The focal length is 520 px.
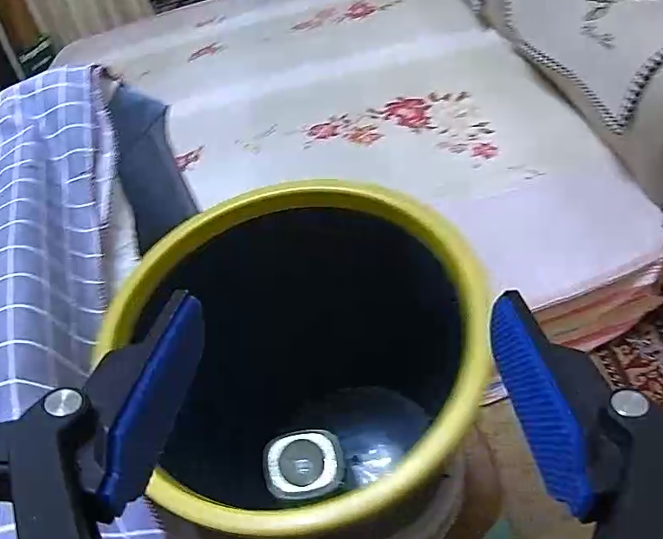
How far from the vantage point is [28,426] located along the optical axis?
2.86 inches

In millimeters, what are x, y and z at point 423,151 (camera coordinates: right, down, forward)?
(200, -252, 1086)

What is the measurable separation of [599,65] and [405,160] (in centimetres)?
45.5

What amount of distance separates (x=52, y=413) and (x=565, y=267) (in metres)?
0.850

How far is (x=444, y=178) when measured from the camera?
3.321ft

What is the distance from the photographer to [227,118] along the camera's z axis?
1351 millimetres

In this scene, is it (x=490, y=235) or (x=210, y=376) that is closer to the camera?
(x=210, y=376)

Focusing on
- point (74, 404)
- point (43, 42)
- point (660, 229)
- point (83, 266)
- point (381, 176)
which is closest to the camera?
point (74, 404)

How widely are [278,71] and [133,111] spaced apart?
1.039 meters

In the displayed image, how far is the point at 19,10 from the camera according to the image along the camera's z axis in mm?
2178

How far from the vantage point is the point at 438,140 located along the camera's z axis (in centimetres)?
109.8

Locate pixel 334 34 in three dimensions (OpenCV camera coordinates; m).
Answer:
(0.005, -0.760, 1.563)

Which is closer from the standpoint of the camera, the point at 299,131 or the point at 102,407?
the point at 102,407

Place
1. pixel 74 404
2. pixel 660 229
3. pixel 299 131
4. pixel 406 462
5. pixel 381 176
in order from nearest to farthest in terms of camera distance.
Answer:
pixel 74 404 < pixel 406 462 < pixel 660 229 < pixel 381 176 < pixel 299 131

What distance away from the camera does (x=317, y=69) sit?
4.705ft

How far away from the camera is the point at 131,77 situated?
5.658 feet

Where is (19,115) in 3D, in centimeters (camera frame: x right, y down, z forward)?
(-29.6, -13.1, 40.8)

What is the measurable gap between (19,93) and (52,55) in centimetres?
246.0

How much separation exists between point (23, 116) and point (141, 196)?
177 millimetres

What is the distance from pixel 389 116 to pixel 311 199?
920mm

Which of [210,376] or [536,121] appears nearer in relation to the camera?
[210,376]

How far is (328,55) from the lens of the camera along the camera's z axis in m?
1.473

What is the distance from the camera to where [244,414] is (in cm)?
41.8
